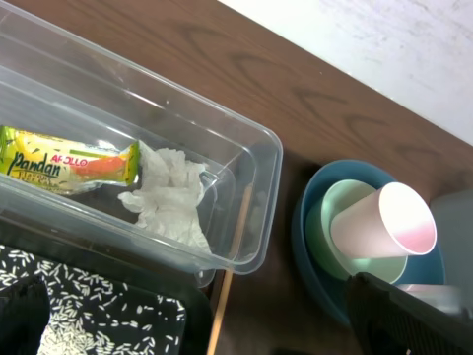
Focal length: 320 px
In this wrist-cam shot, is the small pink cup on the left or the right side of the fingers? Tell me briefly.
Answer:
Easy: right.
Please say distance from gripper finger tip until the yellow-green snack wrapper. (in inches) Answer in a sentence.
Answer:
It's 9.7 inches.
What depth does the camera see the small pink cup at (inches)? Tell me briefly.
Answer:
Approximately 12.6 inches.
